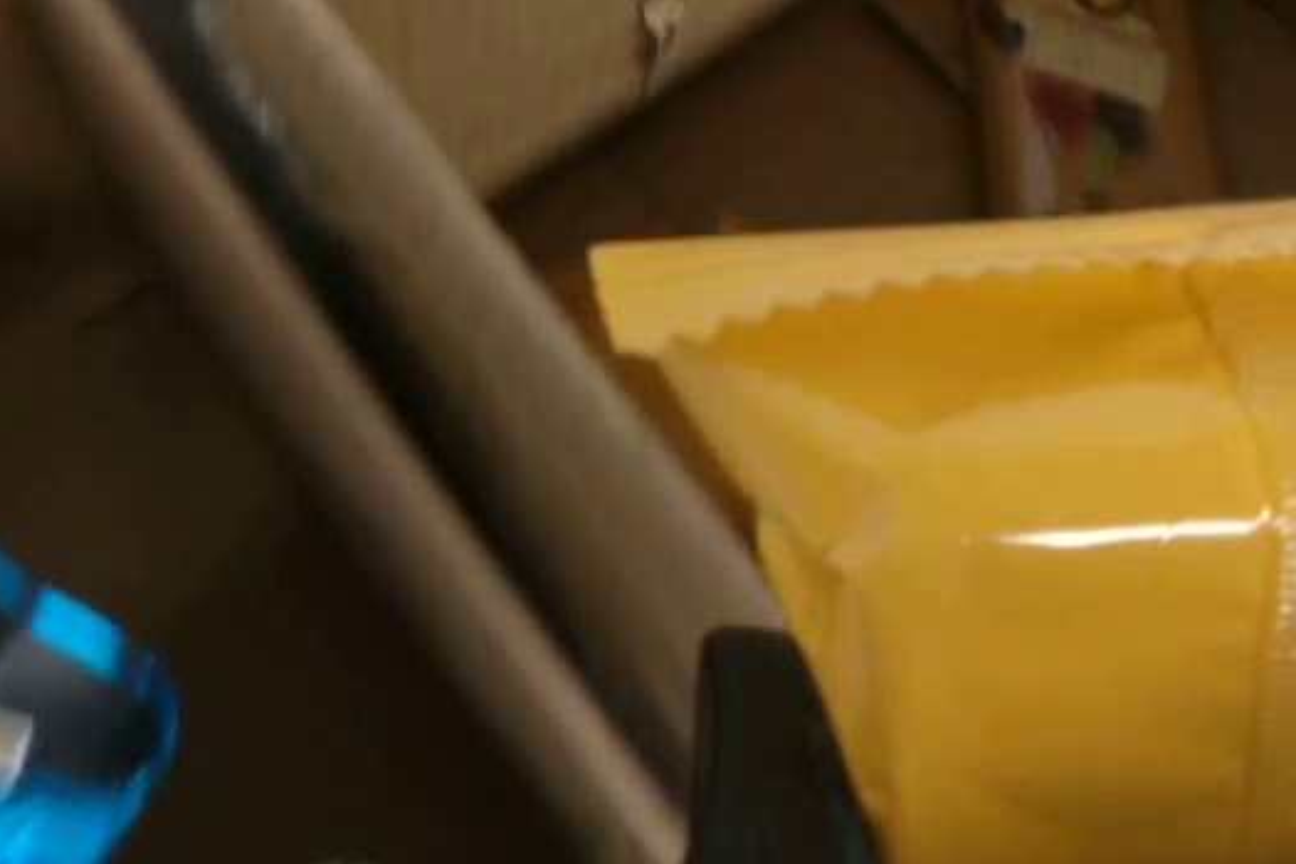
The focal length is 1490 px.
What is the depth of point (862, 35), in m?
0.394
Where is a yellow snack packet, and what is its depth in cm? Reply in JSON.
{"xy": [1124, 610], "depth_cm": 11.4}
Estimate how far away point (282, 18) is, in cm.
21.7
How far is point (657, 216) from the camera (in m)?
0.376
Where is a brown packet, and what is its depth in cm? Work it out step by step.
Location: (1080, 33)
Endpoints: (973, 55), (1189, 32)
Size in the image = √((1189 - 973)² + (55 - 32)²) = 217 px
True size ≈ 5.4 cm
Depth = focal length · true size / size in the image = 1490 · 5.4 / 217 = 37.1 cm
